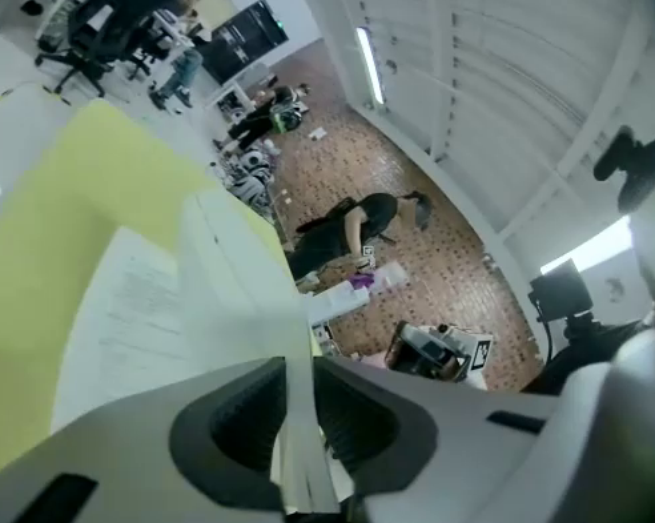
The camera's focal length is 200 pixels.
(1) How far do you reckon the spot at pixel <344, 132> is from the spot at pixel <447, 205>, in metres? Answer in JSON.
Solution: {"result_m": 2.36}
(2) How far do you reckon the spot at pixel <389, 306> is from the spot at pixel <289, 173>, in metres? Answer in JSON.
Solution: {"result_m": 2.95}
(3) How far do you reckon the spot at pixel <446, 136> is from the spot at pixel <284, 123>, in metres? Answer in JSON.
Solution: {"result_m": 2.26}
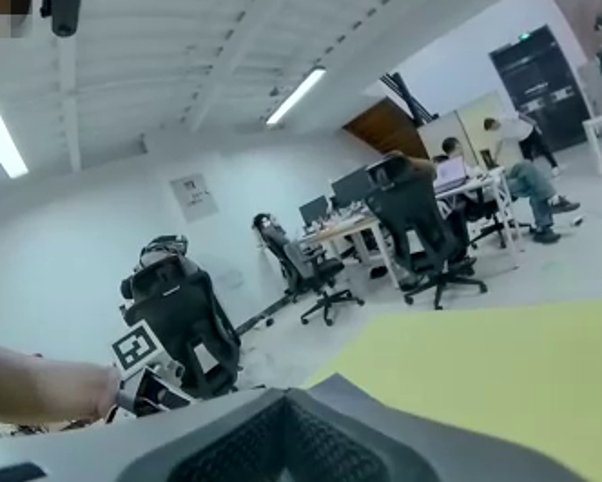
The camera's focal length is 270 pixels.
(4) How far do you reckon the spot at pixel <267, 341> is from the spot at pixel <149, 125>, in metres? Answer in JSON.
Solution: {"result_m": 3.05}
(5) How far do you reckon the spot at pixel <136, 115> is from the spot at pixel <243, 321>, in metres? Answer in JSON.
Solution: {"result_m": 2.89}
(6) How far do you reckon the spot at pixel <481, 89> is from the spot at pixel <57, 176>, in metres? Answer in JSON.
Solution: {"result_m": 8.81}
